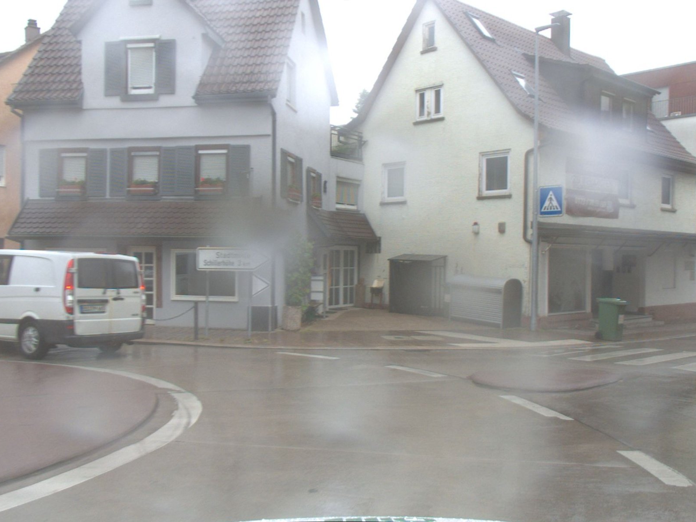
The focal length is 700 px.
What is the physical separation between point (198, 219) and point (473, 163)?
31.8ft

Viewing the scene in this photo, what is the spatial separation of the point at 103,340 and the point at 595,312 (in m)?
15.8

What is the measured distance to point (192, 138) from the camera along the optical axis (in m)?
18.0

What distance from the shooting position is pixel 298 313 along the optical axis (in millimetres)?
17795

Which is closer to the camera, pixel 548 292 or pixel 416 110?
pixel 548 292

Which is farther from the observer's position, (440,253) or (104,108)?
(440,253)

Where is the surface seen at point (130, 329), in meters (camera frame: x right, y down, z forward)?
(-3.90, 1.17, 12.55)

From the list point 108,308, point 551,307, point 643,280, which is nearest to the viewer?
point 108,308

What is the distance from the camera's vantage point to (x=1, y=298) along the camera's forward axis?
12.7m

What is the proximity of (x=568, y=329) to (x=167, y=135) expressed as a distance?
40.0ft

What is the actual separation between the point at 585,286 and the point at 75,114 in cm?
1573

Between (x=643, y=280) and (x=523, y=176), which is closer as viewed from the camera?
(x=523, y=176)

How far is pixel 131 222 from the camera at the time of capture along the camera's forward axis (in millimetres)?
17715

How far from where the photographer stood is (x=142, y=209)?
1793 centimetres

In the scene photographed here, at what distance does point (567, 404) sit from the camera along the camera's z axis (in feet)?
28.0

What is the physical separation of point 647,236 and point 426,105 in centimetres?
804

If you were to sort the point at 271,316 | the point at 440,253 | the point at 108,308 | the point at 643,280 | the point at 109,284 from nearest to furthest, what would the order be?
the point at 108,308, the point at 109,284, the point at 271,316, the point at 440,253, the point at 643,280

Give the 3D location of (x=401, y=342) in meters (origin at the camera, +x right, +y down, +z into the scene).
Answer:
(1.21, 1.74, 15.85)

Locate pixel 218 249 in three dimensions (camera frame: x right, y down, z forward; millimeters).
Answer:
(-2975, -257, 16065)

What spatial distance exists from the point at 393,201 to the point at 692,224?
12.3 meters

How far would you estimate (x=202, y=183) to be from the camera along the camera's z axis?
17.8 meters

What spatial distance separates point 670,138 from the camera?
92.6 feet

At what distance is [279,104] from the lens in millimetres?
17917
